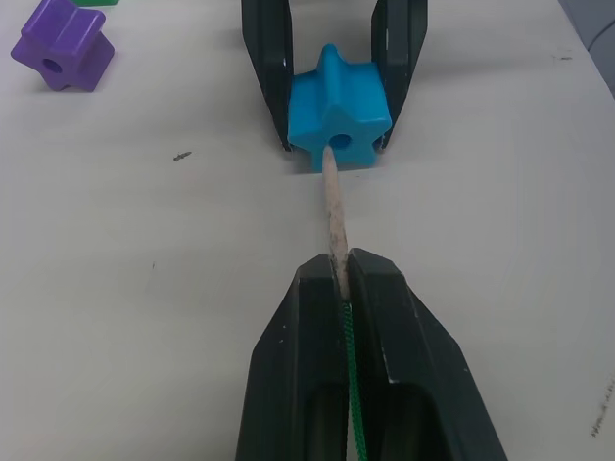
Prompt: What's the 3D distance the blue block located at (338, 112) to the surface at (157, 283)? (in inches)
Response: 3.1 in

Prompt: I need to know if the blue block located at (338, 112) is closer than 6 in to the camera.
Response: yes

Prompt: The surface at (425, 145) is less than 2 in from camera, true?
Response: no

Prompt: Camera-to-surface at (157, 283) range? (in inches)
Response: 4.8 in

